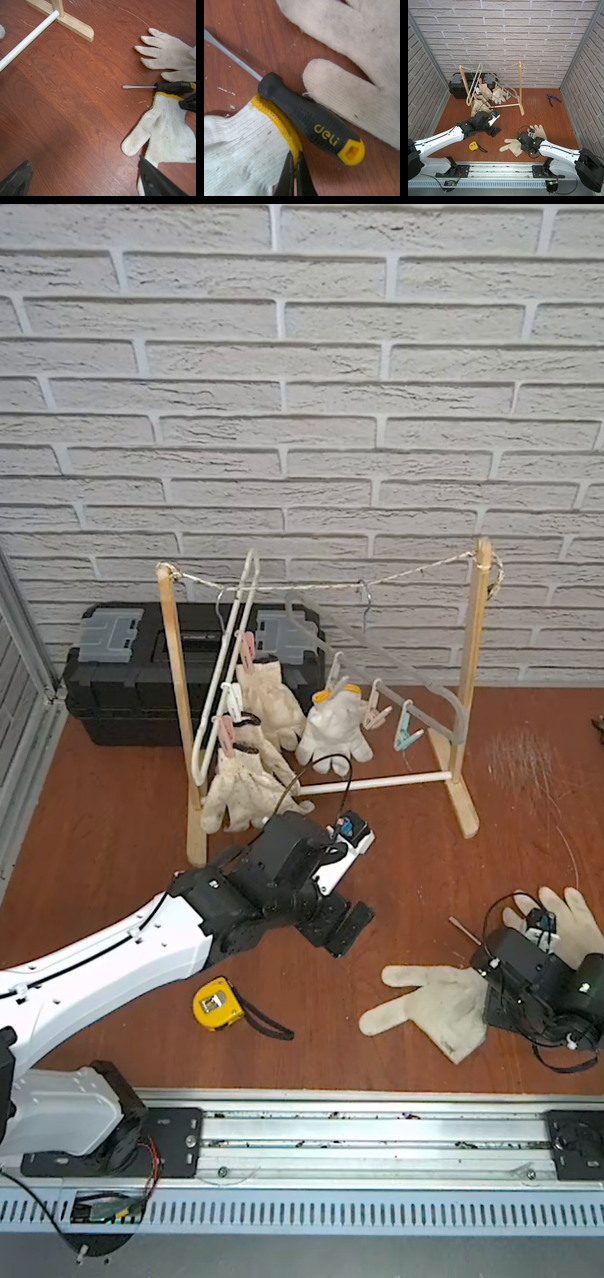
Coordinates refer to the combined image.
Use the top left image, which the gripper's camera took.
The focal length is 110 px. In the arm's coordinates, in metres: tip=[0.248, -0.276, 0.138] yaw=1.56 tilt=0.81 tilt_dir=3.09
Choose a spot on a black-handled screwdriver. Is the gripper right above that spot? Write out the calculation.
Black-handled screwdriver: at (174, 86)
Spot straight below the gripper: (83, 151)
Gap right in the image ~ 0.198 m
Gap up in the image ~ 0.124 m
Image right, in the arm's axes = (cos(yaw), sin(yaw)) = (cos(1.56), sin(1.56)) = (0.011, 1.000)
Image up, in the arm's axes = (-sin(yaw), cos(yaw)) = (-1.000, 0.011)
Move = gap right * image right + gap up * image up = 0.198 * (0.011, 1.000) + 0.124 * (-1.000, 0.011) = (-0.122, 0.199) m
Target = tip + move = (0.248, -0.276) + (-0.122, 0.199) = (0.126, -0.077) m
Distance to move = sqrt((-0.122)**2 + 0.199**2) = 0.233 m
Lined up (within 0.02 m)? 0.233 >= 0.02, so no
